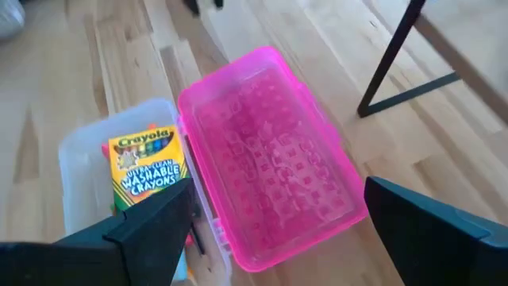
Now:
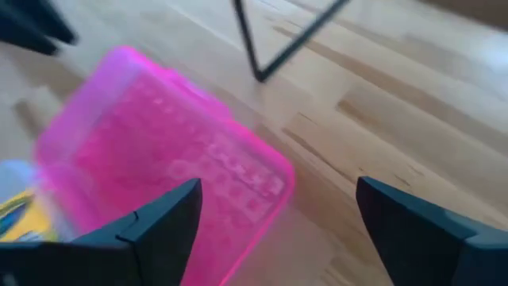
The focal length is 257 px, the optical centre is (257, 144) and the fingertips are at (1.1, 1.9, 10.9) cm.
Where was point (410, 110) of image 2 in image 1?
[473, 197]
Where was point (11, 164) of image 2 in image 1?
[166, 102]
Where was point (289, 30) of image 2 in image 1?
[399, 82]
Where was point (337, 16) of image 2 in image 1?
[444, 85]
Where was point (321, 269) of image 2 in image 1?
[354, 278]
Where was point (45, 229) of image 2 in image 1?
[180, 161]
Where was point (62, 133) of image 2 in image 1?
[197, 92]
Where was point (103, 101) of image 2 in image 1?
[235, 79]
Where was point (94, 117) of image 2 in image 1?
[223, 88]
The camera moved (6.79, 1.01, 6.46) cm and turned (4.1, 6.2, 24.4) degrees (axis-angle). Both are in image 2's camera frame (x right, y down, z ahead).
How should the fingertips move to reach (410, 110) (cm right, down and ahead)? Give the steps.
Same point in image 1: (473, 197)
Lens distortion: small
Without the rotation = (473, 197) rotated by (-4.1, -6.2, -24.4) degrees = (437, 129)
Parallax in x = 437 - 410 = 27 px
Pixels from centre = 437 - 257 = 180 px
Depth = (focal length × move right - pixels from centre × move ahead) / parallax = (257 × 6.79 - 180 × 6.46) / 27 = (1745.03 - 1162.8) / 27 = 582.23 / 27 = 21.6 cm
Right of the camera ≈ 13.0 cm
Down from the camera ≈ -2.9 cm
Offset = (right, down, depth) - fingertips = (13.0, -2.9, 21.6) - (1.1, 1.9, 10.9) = (11.9, -4.8, 10.7) cm
Between the fingers? no
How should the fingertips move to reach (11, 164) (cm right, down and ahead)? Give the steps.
Same point in image 1: (166, 102)
Lens distortion: small
Without the rotation = (166, 102) rotated by (-4.1, -6.2, -24.4) degrees = (129, 168)
Parallax in x = 129 - 11 = 118 px
Pixels from centre = 129 - 257 = -128 px
Depth = (focal length × move right - pixels from centre × move ahead) / parallax = (257 × 6.79 - (-128) × 6.46) / 118 = (1745.03 - (-826.88)) / 118 = 2571.91 / 118 = 21.8 cm
Right of the camera ≈ -21.1 cm
Down from the camera ≈ 1.7 cm
Offset = (right, down, depth) - fingertips = (-21.1, 1.7, 21.8) - (1.1, 1.9, 10.9) = (-22.2, -0.2, 10.9) cm
Between the fingers? no
